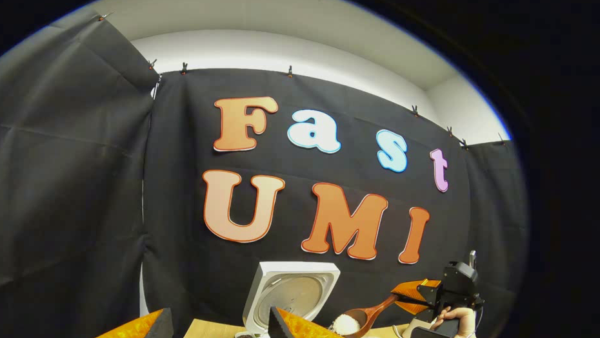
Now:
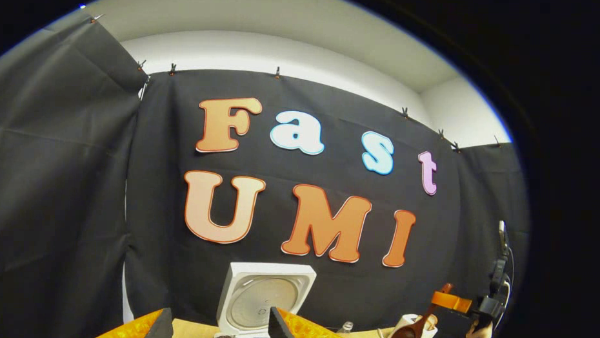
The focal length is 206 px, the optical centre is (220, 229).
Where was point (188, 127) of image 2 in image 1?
[204, 126]
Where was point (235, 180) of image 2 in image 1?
[255, 179]
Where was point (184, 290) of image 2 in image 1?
[202, 290]
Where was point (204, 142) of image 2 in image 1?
[222, 141]
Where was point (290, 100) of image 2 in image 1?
[305, 99]
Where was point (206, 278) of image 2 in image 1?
[223, 277]
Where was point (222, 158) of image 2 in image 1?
[240, 157]
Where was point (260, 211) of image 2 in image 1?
[280, 210]
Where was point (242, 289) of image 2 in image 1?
[270, 288]
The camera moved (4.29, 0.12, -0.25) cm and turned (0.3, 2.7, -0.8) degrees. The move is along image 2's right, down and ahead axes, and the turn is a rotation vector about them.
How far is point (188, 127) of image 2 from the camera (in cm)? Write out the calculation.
Same point in image 1: (204, 126)
Lens distortion: too large to triangulate
Depth ≈ 83.2 cm
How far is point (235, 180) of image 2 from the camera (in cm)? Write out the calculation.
Same point in image 1: (255, 179)
Lens distortion: too large to triangulate
Depth ≈ 81.6 cm
